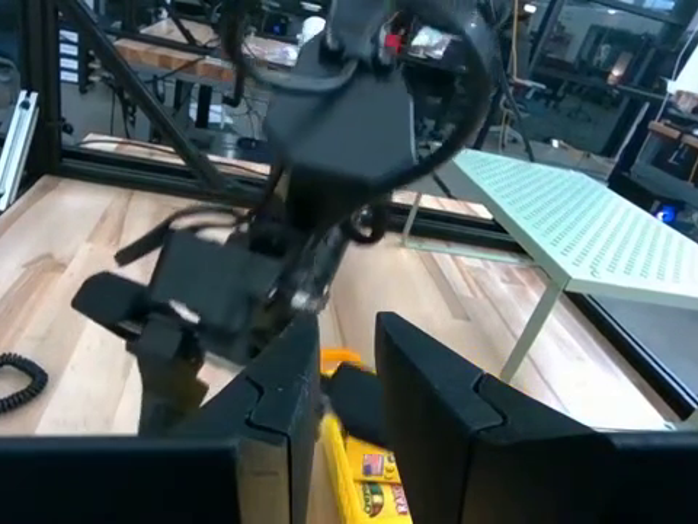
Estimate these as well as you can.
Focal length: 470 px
Q1. Point (671, 147) and the box @ (371, 488): distance in inches?
A1. about 162.6 inches

Q2. How far into the scene is point (671, 147), counting from the camera in inches?
A2. about 141.2 inches

Q3. the camera and the box @ (371, 488) more than 7 inches apart? (Y/N)
A3. Y

Q4. does point (23, 57) exceed 40 inches in distance from the camera
(Y/N)
A4. N

Q5. Camera distance of point (338, 316) in inches?
A5. about 19.6 inches

Q6. is point (15, 412) behind point (556, 393) depth-wise
(Y/N)
A6. N

Q7. Estimate, in the real 3D scene, the distance from point (556, 393) to point (15, 412). Report lengths in inches.
A7. about 18.5 inches

Q8. how far between point (538, 140) and point (588, 51)
Report lengths in inches.
A8. about 29.3 inches

